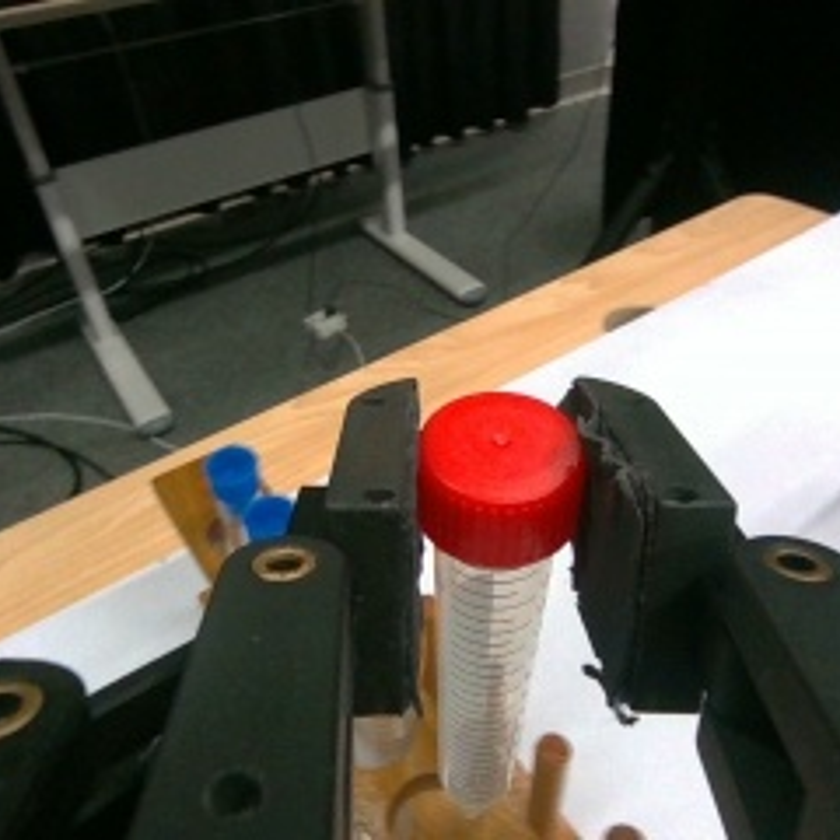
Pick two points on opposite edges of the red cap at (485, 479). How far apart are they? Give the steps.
Physical size: about 1.8 cm
Opposite edges: (421, 479), (582, 479)
Size in pixels = 582 - 421 = 161 px
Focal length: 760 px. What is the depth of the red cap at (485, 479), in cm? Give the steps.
Distance = focal length * physical size / size in pixels = 760 * 1.8 / 161 = 8.5 cm
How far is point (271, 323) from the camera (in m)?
1.71
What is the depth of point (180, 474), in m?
0.29
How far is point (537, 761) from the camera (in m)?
0.21
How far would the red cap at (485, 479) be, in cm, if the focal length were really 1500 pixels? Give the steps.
Distance = focal length * physical size / size in pixels = 1500 * 1.8 / 161 = 16.8 cm
